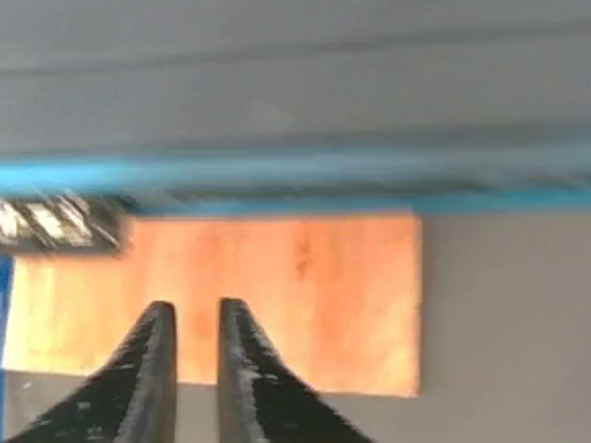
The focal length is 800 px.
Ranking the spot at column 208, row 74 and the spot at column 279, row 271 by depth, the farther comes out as the spot at column 279, row 271.
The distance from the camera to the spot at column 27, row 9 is 13.4 cm.
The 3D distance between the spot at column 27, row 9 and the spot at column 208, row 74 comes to 3.6 cm.
